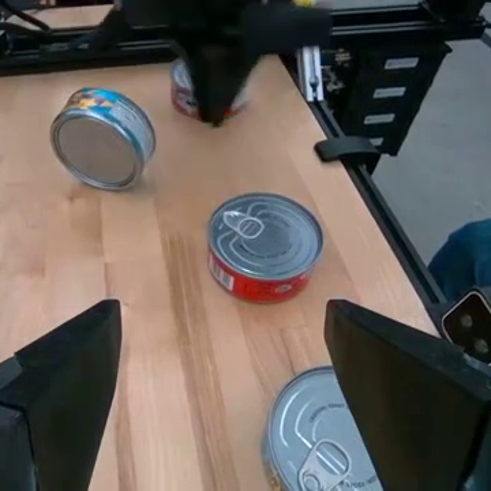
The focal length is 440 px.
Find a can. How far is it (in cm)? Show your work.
Pixel: (102, 130)
Edges: (62, 111), (144, 165)
Apparent size = √((144 - 62)² + (165 - 111)²) = 98 px
Physical size ≈ 7.8 cm
Depth = focal length · physical size / apparent size = 440 · 7.8 / 98 = 35.0 cm
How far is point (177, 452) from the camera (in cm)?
26.3
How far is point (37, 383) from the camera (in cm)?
6.5
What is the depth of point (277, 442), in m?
0.24
